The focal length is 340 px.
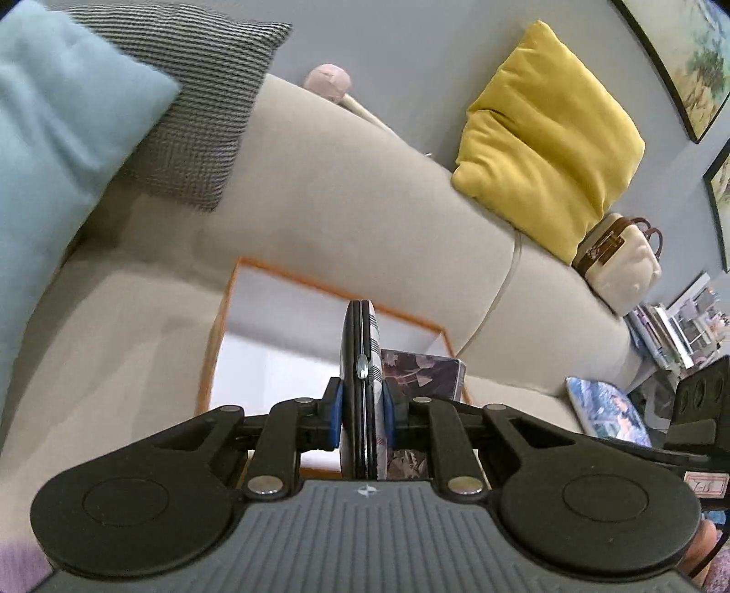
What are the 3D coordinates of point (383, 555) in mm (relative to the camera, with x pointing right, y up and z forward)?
(3, -40, 43)

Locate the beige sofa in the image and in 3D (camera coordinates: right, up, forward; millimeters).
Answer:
(342, 192), at (-30, 155, 449)

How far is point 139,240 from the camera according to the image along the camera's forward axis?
395mm

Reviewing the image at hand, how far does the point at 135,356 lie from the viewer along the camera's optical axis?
1.019 ft

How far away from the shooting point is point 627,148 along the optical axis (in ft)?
1.633

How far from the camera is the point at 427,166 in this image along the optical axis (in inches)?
19.82

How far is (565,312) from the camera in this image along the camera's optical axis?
67.4 cm

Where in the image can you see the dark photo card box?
[420,372]

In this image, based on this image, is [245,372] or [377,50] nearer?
[245,372]

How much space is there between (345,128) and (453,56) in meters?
0.278

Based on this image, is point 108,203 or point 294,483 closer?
point 294,483

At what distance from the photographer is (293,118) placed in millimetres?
396

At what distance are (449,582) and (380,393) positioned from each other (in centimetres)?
8.8

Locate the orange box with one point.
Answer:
(214, 351)

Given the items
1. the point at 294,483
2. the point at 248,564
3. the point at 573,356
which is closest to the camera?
the point at 248,564

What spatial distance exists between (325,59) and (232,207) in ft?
1.030

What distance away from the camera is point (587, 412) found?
27.29 inches

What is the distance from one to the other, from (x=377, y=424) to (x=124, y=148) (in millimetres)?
334

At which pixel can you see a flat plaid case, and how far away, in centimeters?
(365,388), 12.2 centimeters

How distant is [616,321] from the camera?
78.7 centimetres

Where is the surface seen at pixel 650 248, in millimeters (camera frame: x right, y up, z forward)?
(779, 155, 673)
